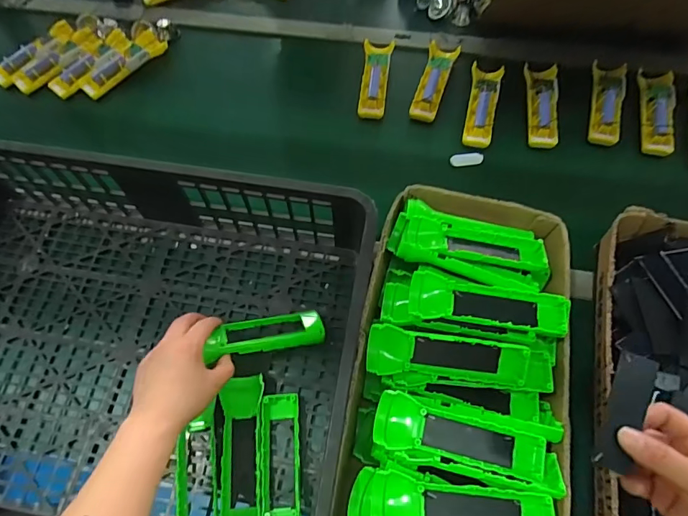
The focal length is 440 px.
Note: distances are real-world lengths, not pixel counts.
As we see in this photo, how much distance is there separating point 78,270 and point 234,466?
0.35 metres

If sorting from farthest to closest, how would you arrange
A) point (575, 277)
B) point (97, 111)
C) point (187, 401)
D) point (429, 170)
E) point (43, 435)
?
point (97, 111) > point (429, 170) > point (575, 277) > point (43, 435) > point (187, 401)

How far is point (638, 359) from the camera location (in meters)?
0.35

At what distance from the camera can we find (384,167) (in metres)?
0.72

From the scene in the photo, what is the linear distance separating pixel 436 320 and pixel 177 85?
26.48 inches

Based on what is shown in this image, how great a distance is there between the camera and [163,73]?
0.83m

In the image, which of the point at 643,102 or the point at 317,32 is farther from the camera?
the point at 317,32

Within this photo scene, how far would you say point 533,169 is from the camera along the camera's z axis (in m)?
0.71

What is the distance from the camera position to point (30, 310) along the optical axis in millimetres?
599

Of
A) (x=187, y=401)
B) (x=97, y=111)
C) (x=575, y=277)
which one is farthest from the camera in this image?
(x=97, y=111)

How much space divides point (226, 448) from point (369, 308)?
226 millimetres

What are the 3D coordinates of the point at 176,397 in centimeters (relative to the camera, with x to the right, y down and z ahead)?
(-15.4, 12.7, 40.4)

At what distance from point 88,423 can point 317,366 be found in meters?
0.28

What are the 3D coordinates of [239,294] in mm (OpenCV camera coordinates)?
(-143, 49, 598)

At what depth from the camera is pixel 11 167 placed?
0.60m

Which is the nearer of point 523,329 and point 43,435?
point 523,329

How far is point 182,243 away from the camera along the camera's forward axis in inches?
25.08

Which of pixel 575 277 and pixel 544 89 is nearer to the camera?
pixel 575 277

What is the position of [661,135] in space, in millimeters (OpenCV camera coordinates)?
(503, -194, 698)

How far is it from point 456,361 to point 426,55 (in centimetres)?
53.9

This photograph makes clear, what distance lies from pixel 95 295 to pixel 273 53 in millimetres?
548

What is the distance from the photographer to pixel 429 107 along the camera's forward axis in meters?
0.74

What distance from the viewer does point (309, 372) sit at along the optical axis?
551mm
